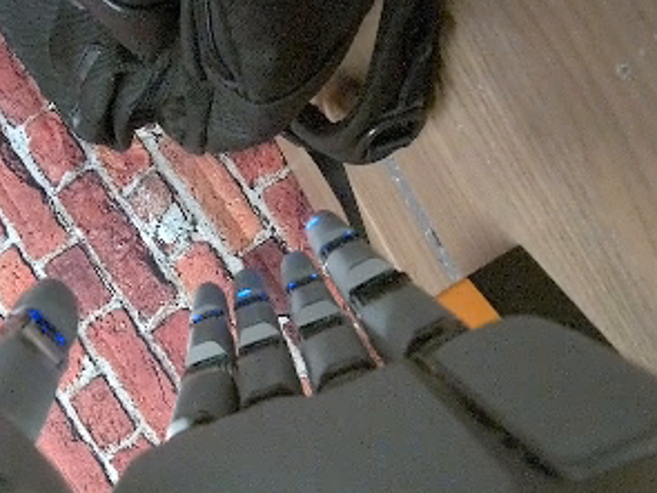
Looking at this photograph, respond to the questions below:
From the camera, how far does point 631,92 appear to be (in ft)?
0.653

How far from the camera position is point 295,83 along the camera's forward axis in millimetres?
184

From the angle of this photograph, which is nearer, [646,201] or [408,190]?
[646,201]

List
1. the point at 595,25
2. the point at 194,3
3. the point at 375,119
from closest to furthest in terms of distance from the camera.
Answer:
the point at 194,3
the point at 595,25
the point at 375,119

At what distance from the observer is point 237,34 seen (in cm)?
15.0

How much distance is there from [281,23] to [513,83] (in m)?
0.126

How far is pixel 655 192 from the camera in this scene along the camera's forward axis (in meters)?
0.212

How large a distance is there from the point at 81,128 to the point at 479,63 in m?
0.210

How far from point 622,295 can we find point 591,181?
0.169 ft

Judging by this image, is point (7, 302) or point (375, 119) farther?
point (7, 302)

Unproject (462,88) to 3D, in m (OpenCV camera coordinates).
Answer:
(0.060, -0.070, 0.271)

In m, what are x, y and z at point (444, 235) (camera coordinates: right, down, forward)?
(0.072, -0.006, 0.369)

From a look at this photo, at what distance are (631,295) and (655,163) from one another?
64 mm

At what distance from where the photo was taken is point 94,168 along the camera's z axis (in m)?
0.589

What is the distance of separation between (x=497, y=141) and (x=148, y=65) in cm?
17.0

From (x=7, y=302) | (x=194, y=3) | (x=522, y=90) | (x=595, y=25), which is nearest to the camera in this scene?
(x=194, y=3)

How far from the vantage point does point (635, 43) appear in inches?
7.45

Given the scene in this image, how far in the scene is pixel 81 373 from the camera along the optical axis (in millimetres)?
577

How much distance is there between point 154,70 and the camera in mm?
234

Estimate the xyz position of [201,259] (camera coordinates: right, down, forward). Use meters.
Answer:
(-0.162, 0.015, 0.613)

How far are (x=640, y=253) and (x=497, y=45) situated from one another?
94mm

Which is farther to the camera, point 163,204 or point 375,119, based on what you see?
point 163,204

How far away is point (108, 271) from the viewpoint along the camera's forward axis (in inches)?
23.14
